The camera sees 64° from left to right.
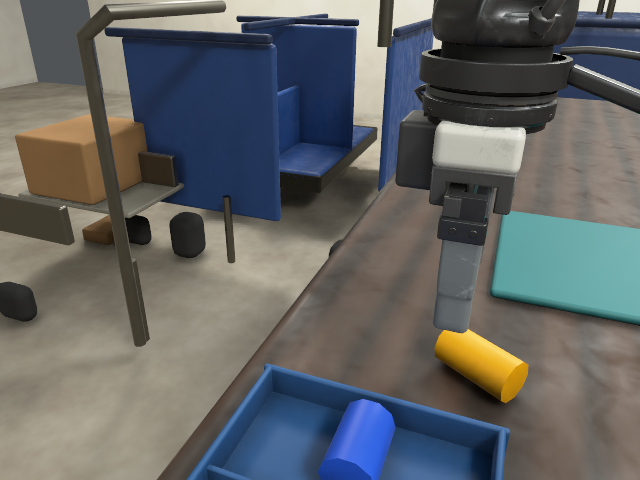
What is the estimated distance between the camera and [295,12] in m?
4.222

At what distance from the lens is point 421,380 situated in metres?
0.324

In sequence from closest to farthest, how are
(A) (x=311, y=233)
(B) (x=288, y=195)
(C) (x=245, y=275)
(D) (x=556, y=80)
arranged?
(D) (x=556, y=80), (C) (x=245, y=275), (A) (x=311, y=233), (B) (x=288, y=195)

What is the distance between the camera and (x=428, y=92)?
0.822 ft

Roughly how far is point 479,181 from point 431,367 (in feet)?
0.484

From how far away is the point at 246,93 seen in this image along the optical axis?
5.612 ft

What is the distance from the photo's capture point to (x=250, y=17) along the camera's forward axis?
2.526 m

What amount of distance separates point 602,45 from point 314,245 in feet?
5.594

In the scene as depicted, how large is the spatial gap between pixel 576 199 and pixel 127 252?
1.125 meters

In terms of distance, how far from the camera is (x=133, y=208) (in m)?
1.740

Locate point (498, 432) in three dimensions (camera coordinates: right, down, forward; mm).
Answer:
(91, 98, 260)

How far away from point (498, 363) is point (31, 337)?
5.511ft

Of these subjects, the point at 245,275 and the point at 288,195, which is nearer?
the point at 245,275

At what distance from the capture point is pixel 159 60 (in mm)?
1777

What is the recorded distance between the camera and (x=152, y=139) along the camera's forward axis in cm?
193.0

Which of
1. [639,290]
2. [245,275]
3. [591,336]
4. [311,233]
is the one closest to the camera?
[591,336]

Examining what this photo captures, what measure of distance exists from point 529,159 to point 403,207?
28.2 cm

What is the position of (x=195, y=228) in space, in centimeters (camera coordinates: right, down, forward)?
(-49.4, -4.6, 202.3)

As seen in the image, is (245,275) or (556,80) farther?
(245,275)

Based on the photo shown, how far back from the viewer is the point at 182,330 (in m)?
1.656

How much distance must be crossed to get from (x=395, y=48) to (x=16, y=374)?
5.456 feet

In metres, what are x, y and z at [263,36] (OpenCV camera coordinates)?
(-0.175, -0.629, 1.578)

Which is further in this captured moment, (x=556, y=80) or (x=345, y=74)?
(x=345, y=74)
